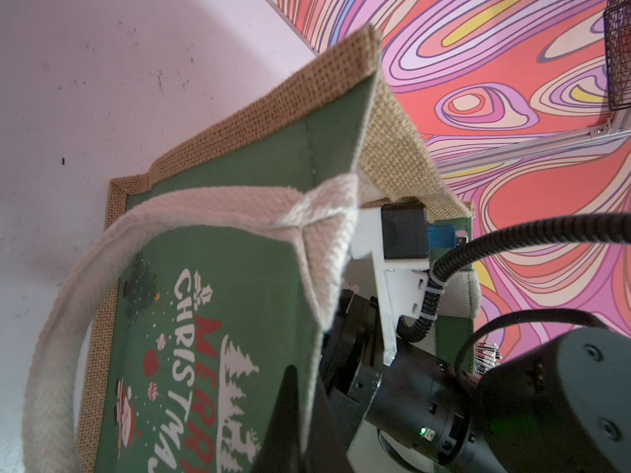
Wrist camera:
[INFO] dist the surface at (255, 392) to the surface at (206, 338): 38 millimetres
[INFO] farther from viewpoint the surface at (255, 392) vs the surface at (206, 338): the surface at (206, 338)
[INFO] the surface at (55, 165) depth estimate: 189 millimetres
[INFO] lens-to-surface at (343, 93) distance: 81 millimetres
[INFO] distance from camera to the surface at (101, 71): 218 millimetres
